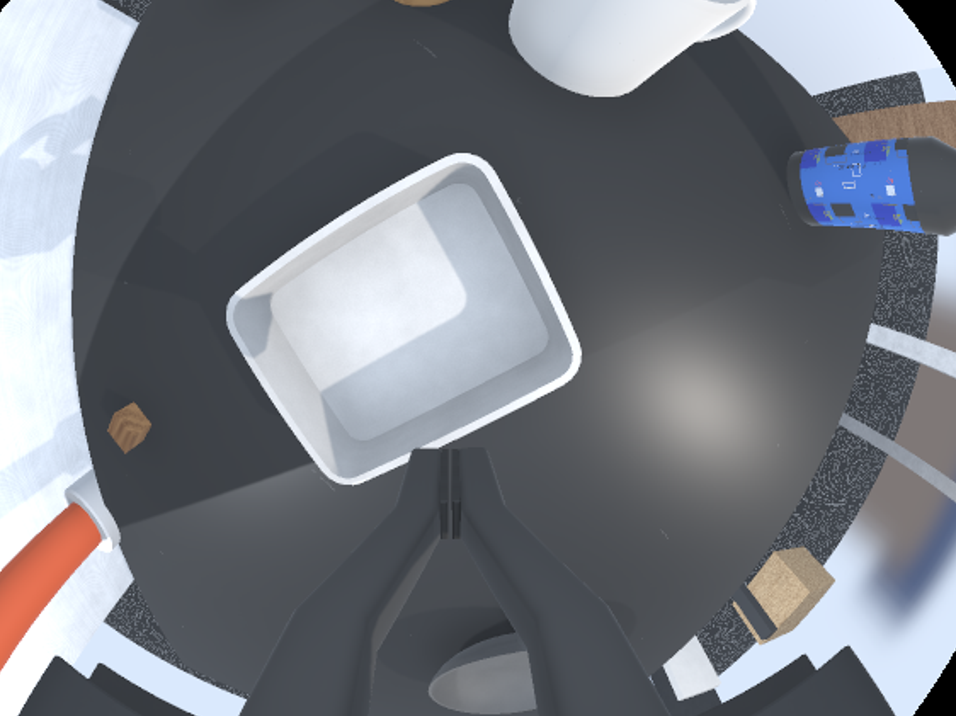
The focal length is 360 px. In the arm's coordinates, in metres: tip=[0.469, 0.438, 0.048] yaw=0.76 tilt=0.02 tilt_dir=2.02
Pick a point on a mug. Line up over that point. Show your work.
Mug: pixel (616, 31)
Going straight down, the gripper lands at: (448, 379)
Error right in the image ≈ 0.071 m
Error up in the image ≈ 0.170 m
Image right, in the arm's axes = (cos(yaw), sin(yaw)) = (cos(0.76), sin(0.76)) = (0.725, 0.689)
Image up, in the arm's axes = (-sin(yaw), cos(yaw)) = (-0.689, 0.725)
Move = error right × image right + error up × image up = 0.071 × (0.725, 0.689) + 0.170 × (-0.689, 0.725) = (-0.066, 0.172) m
New position = tip + move = (0.469, 0.438) + (-0.066, 0.172) = (0.403, 0.610) m
Distance to move = √((-0.066)² + 0.172²) = 0.184 m
Already lined up (within 0.02 m)? 0.184 ≥ 0.02, so no
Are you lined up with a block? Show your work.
Block: pixel (128, 427)
Going straight down, the gripper lands at: (448, 379)
Error right in the image ≈ -0.240 m
Error up in the image ≈ -0.032 m
Image right, in the arm's axes = (cos(yaw), sin(yaw)) = (cos(0.76), sin(0.76)) = (0.725, 0.689)
Image up, in the arm's axes = (-sin(yaw), cos(yaw)) = (-0.689, 0.725)
Move = error right × image right + error up × image up = -0.240 × (0.725, 0.689) + (-0.032) × (-0.689, 0.725) = (-0.152, -0.189) m
New position = tip + move = (0.469, 0.438) + (-0.152, -0.189) = (0.317, 0.249) m
Distance to move = √((-0.152)² + (-0.189)²) = 0.243 m
Lined up (within 0.02 m)? 0.243 ≥ 0.02, so no
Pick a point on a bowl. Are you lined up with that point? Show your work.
Bowl: pixel (487, 679)
Going straight down, the gripper lands at: (448, 379)
Error right in the image ≈ 0.040 m
Error up in the image ≈ -0.361 m
Image right, in the arm's axes = (cos(yaw), sin(yaw)) = (cos(0.76), sin(0.76)) = (0.725, 0.689)
Image up, in the arm's axes = (-sin(yaw), cos(yaw)) = (-0.689, 0.725)
Move = error right × image right + error up × image up = 0.040 × (0.725, 0.689) + (-0.361) × (-0.689, 0.725) = (0.278, -0.234) m
New position = tip + move = (0.469, 0.438) + (0.278, -0.234) = (0.747, 0.204) m
Distance to move = √(0.278² + (-0.234)²) = 0.363 m
Lined up (within 0.02 m)? 0.363 ≥ 0.02, so no
